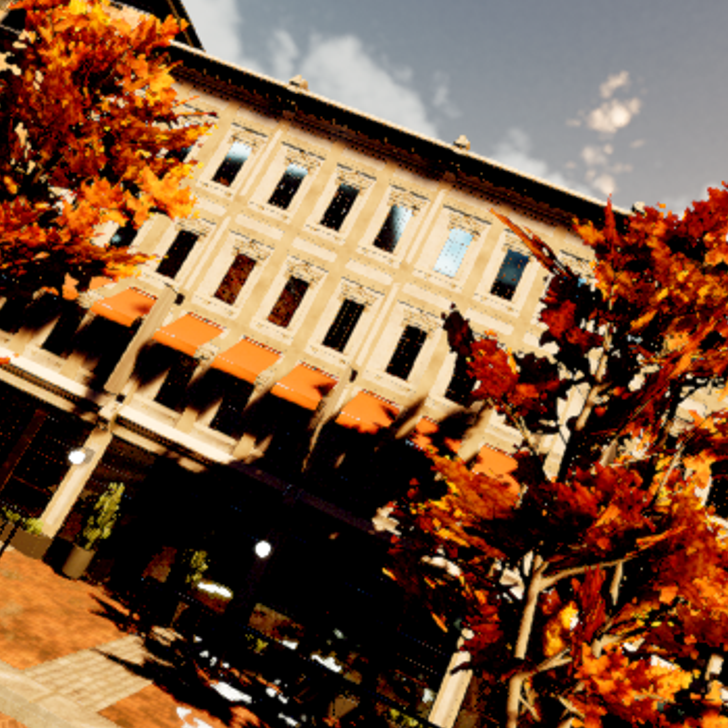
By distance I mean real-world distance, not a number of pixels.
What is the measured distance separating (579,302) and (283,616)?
9.76 meters

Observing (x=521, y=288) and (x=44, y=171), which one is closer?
(x=44, y=171)

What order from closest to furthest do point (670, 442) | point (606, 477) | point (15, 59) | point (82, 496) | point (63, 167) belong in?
point (606, 477)
point (15, 59)
point (63, 167)
point (670, 442)
point (82, 496)

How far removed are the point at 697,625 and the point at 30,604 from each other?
37.4 feet

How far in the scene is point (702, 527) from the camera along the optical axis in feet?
28.9

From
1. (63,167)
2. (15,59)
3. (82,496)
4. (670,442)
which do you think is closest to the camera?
(15,59)

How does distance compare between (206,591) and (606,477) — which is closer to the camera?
(606,477)

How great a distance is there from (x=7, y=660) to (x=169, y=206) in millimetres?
7682

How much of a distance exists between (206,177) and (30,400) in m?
7.35

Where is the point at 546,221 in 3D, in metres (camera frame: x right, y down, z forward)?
(4.89, -3.84, 17.25)

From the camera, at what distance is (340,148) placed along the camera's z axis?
18.4 meters

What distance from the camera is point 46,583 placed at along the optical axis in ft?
48.3

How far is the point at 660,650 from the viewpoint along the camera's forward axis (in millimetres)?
9907

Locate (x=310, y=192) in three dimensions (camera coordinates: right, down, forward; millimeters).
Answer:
(-1429, -4744, 18133)

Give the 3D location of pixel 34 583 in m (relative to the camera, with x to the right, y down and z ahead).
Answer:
(-6.53, 4.32, 14.38)

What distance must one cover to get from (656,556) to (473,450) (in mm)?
7063

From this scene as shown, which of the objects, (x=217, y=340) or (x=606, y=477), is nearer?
(x=606, y=477)

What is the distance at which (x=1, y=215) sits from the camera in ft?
36.0

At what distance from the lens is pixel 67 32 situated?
39.4ft

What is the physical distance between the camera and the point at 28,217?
10.2 metres

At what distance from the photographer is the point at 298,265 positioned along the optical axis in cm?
1770

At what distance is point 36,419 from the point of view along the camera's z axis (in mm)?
17470

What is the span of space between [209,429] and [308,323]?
356 centimetres
